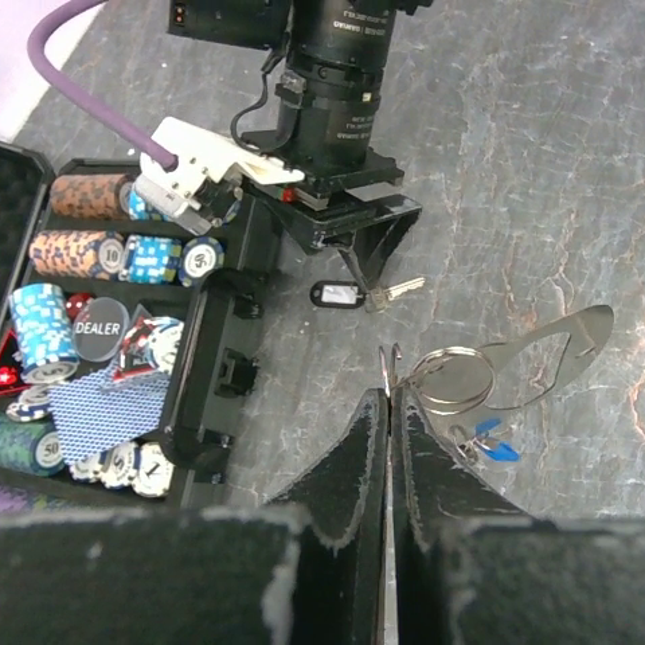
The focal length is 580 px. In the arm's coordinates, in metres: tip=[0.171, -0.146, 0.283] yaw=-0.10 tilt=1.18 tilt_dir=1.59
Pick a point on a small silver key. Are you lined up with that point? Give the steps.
Small silver key: pixel (382, 296)
Where the gripper would land, going straight down: (498, 456)
Gap right in the image ~ -0.084 m
Gap up in the image ~ 0.123 m
Image right, in the arm's axes = (cos(yaw), sin(yaw)) = (cos(-0.10), sin(-0.10)) = (0.995, -0.100)
Image up, in the arm's axes = (-sin(yaw), cos(yaw)) = (0.100, 0.995)
Move = gap right * image right + gap up * image up = -0.084 * (0.995, -0.100) + 0.123 * (0.100, 0.995) = (-0.071, 0.131) m
New position = tip + move = (0.171, -0.146) + (-0.071, 0.131) = (0.100, -0.015) m
Distance to move = sqrt((-0.071)**2 + 0.131**2) = 0.149 m
Lined up (within 0.02 m)? 0.149 >= 0.02, so no
